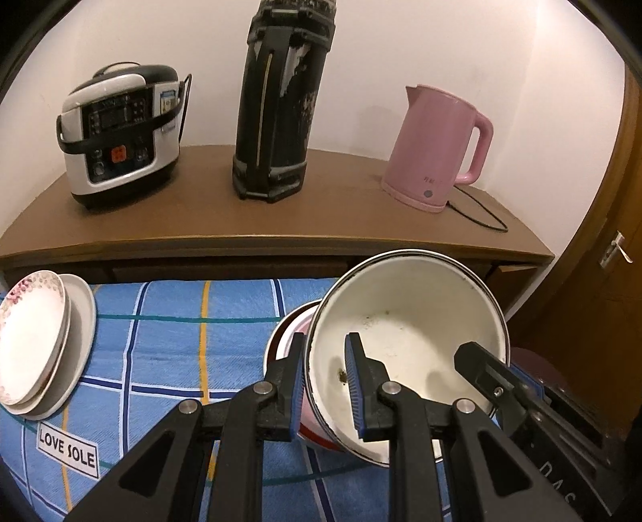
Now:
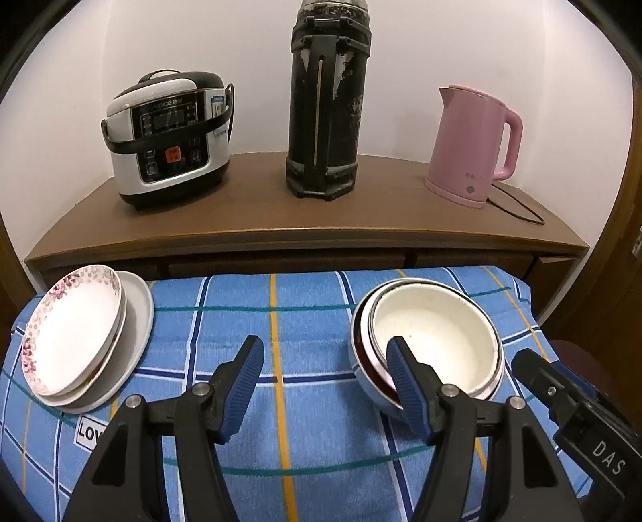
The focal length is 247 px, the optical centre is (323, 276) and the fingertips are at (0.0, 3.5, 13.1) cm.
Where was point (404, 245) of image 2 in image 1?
[347, 253]
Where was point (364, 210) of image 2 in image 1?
[310, 213]
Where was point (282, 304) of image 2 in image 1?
[213, 316]
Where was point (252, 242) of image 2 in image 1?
[189, 248]
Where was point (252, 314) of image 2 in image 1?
[184, 325]
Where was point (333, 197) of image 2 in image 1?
[276, 199]
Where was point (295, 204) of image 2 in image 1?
[237, 206]
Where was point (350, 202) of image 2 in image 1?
[296, 204]
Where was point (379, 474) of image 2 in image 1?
[302, 492]
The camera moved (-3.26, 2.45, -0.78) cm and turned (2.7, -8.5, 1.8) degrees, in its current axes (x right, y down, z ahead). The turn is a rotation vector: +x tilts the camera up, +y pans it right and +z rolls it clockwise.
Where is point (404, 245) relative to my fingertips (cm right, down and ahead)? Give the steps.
In image 1: (347, 253)
Lens distortion: too large to triangulate
Estimated depth ≈ 31.4 cm
Right of the camera ≈ 10.8 cm
Down from the camera ≈ -4.0 cm
Offset = (right, down, depth) - fingertips = (10.8, -4.0, 31.4) - (0.0, 3.5, 13.1) = (10.8, -7.5, 18.3) cm
Would the fingertips close on that exact spot? no
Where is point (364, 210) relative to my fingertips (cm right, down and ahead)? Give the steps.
In image 1: (310, 213)
Lens distortion: too large to triangulate
Estimated depth ≈ 32.9 cm
Right of the camera ≈ 5.7 cm
Down from the camera ≈ -9.1 cm
Offset = (right, down, depth) - fingertips = (5.7, -9.1, 32.9) - (0.0, 3.5, 13.1) = (5.7, -12.6, 19.8) cm
Would the fingertips close on that exact spot? no
